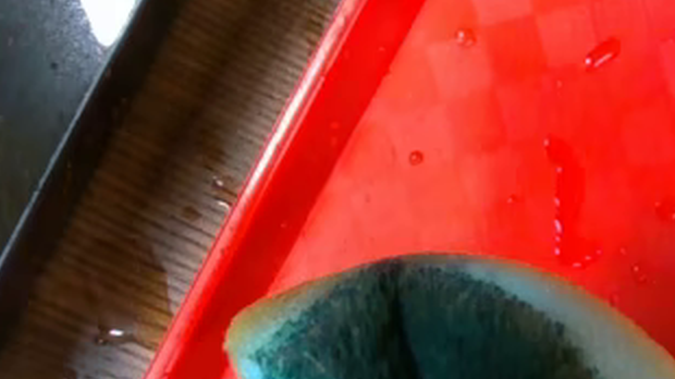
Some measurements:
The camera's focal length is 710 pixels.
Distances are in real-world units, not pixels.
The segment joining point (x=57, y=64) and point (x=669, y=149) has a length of 13.2 centimeters.
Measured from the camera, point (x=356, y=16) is 14.0 centimeters away.
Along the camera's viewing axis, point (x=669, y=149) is 15.1 centimeters out.
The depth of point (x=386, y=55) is 15.2 centimeters.
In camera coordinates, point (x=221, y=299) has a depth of 14.9 centimeters.
